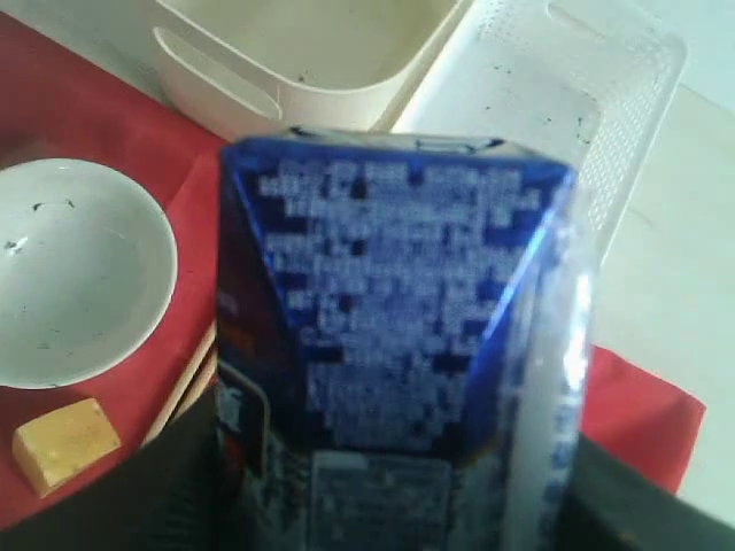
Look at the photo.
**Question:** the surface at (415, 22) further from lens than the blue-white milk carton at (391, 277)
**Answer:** Yes

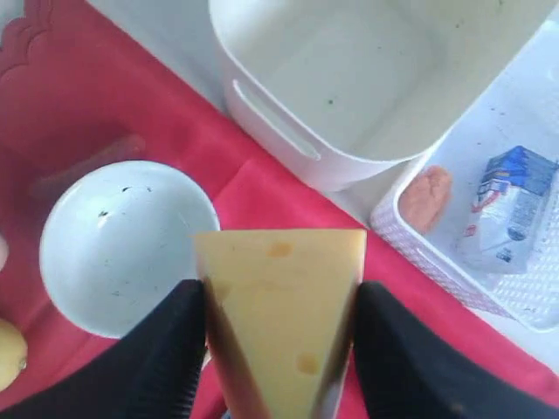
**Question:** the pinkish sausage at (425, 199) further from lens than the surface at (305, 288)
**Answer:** Yes

